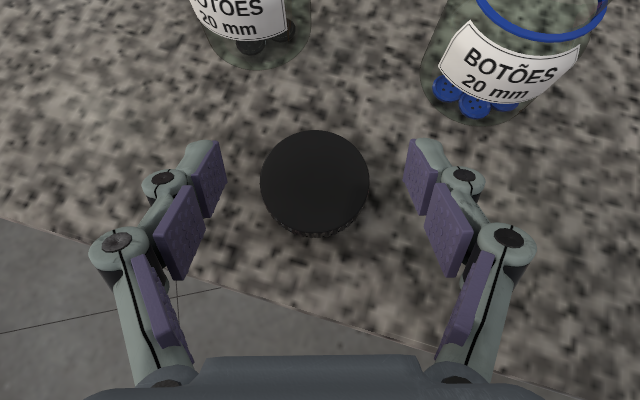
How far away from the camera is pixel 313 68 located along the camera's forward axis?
21.3 cm

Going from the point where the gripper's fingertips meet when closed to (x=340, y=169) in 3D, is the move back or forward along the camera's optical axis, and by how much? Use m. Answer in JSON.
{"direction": "forward", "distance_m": 0.036}

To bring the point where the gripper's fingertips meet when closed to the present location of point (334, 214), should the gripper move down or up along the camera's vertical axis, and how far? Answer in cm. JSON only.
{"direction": "down", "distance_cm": 2.0}

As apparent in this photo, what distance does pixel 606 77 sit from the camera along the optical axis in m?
0.211

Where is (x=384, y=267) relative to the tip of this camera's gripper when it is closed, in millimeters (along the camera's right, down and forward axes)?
(38, 50, 36)

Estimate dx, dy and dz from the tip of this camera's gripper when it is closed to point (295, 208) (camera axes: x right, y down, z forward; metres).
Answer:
(-0.011, 0.017, 0.030)

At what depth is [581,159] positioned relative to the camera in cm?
19.4

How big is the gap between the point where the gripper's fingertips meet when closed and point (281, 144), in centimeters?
4.9

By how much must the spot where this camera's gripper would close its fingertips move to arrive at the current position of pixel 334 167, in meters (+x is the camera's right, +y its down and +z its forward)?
(0.010, -0.006, 0.037)

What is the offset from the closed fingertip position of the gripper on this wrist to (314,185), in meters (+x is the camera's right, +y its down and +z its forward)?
(-0.001, 0.004, 0.034)

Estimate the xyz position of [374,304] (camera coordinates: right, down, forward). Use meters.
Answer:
(0.029, 0.056, 0.170)

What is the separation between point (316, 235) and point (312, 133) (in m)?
0.059

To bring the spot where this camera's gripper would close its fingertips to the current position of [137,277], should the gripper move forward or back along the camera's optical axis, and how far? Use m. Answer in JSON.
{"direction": "back", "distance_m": 0.058}

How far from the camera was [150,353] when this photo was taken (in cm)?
7.1

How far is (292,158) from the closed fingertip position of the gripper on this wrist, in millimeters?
42

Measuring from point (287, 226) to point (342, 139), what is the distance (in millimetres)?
59

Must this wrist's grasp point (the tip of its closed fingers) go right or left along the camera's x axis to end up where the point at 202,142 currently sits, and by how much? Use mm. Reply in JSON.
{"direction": "left", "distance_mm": 48}

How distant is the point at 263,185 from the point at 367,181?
0.187ft

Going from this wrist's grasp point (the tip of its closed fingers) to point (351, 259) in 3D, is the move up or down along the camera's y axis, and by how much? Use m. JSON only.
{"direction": "down", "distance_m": 0.046}

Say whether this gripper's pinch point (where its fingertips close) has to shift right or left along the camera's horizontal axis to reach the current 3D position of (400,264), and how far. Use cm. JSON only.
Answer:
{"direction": "right", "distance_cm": 4.7}
